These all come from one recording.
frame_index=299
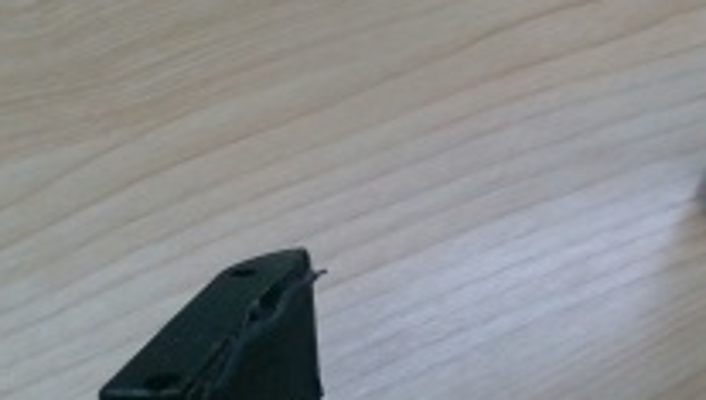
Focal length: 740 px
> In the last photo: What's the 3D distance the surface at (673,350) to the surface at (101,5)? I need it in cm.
Approximately 15.8 cm
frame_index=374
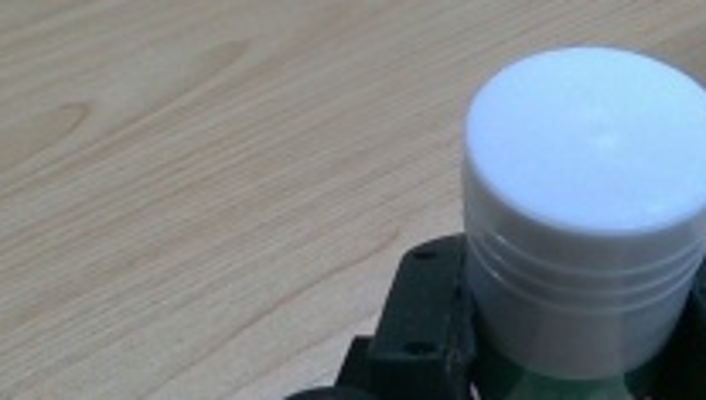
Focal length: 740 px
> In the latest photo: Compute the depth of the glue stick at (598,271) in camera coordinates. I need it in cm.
Approximately 6.8 cm
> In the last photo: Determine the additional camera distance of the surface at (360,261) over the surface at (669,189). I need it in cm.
Approximately 11.7 cm
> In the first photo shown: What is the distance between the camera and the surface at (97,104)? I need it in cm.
Approximately 18.0 cm
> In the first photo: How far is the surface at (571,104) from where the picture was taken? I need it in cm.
Approximately 17.4 cm
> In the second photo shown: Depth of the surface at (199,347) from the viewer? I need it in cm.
Approximately 17.3 cm
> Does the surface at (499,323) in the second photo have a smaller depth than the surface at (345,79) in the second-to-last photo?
Yes
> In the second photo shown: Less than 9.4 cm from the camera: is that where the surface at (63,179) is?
No
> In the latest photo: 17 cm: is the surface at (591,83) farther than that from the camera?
No
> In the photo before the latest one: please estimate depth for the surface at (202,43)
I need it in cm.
Approximately 19.0 cm
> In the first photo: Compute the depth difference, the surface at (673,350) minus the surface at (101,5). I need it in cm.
Approximately -6.5 cm
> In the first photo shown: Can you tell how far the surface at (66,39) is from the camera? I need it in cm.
Approximately 19.3 cm
